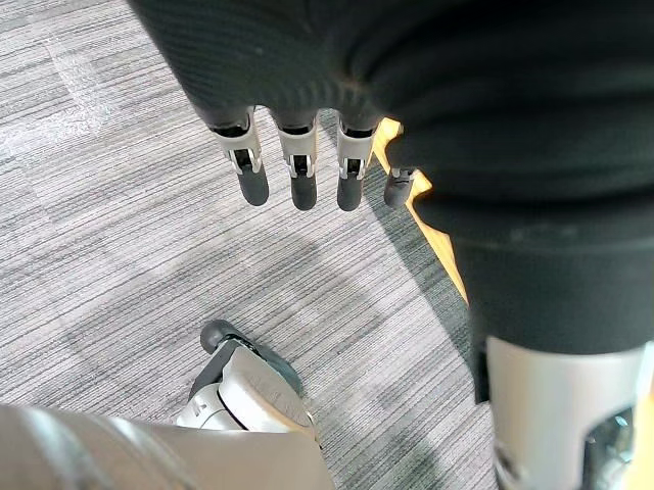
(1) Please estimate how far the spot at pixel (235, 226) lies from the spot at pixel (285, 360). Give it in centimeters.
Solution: approximately 24.8 centimeters
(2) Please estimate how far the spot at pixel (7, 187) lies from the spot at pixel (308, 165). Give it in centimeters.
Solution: approximately 59.8 centimeters
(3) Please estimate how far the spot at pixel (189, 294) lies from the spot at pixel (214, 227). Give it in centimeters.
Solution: approximately 12.0 centimeters
